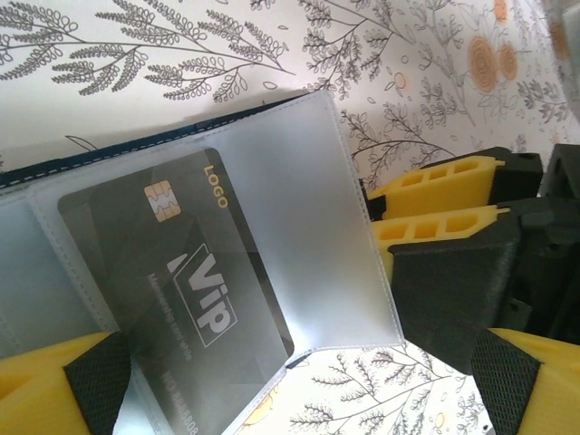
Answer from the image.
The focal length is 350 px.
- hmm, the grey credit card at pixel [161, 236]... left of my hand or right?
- Left
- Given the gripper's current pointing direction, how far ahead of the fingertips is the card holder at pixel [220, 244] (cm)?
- About 3 centimeters
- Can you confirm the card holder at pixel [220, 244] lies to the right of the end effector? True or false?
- False
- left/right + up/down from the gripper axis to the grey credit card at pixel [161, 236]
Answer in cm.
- Left by 4 centimeters and up by 2 centimeters
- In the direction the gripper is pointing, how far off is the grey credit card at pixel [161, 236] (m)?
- About 0.02 meters
